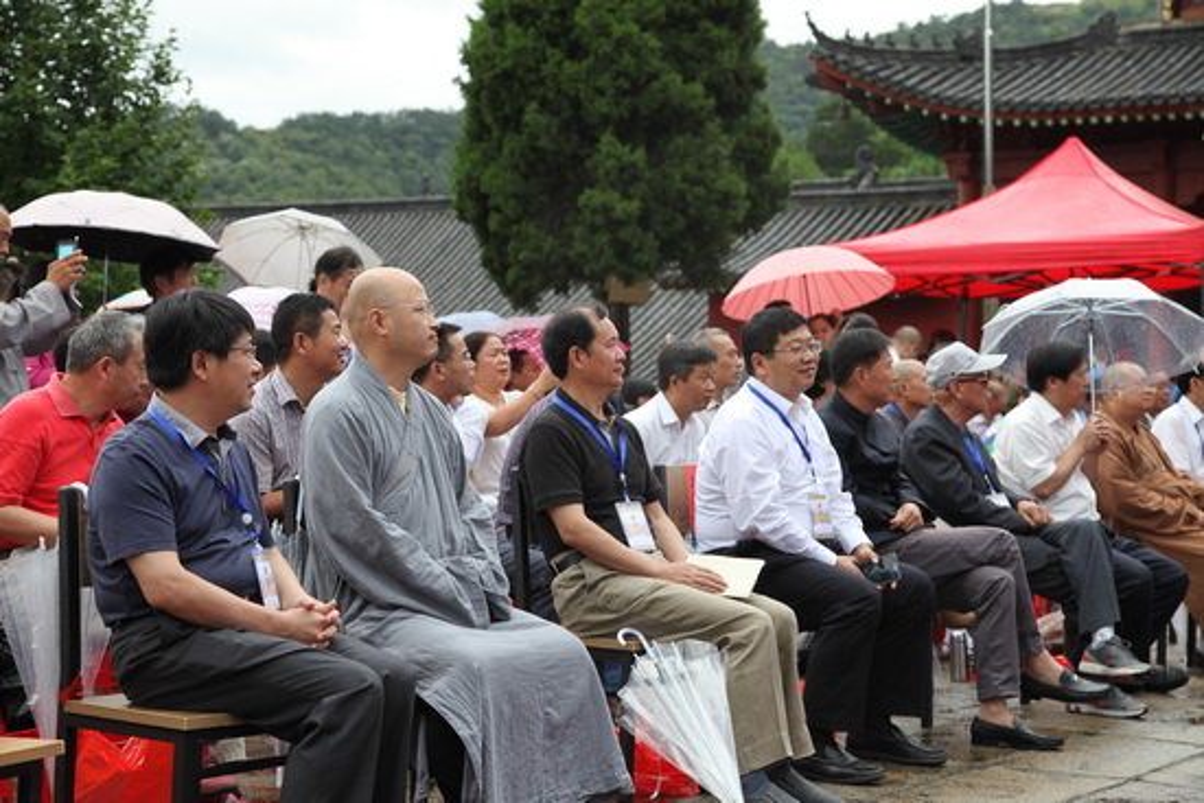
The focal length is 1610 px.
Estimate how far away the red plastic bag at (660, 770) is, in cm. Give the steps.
Edge pixels: (634, 788), (699, 788)
True span ≈ 23.0 cm
Span in pixels = 699 - 634 = 65 px
Distance = focal length * true span / span in pixels = 1610 * 23.0 / 65 = 569.7 cm
